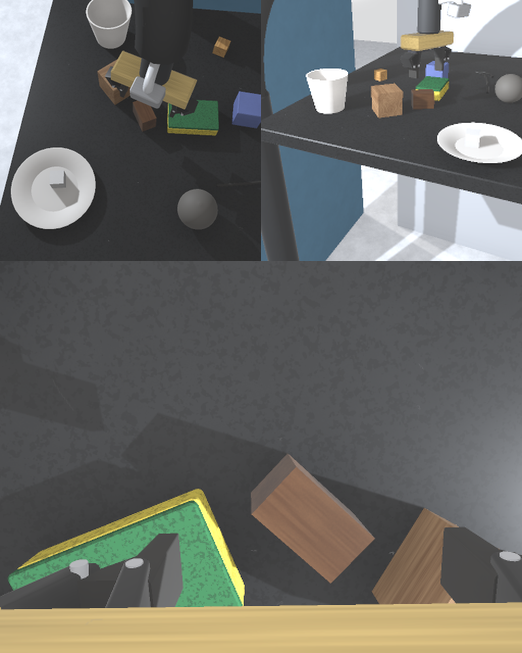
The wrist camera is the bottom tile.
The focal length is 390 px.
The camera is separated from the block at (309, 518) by 6.7 in.
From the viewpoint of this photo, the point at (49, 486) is 7.9 in away.
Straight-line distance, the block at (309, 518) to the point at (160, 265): 5.4 in.
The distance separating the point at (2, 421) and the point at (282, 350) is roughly 5.7 in.
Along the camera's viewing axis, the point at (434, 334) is 7.7 in out.
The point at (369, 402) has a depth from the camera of 7.9 in.
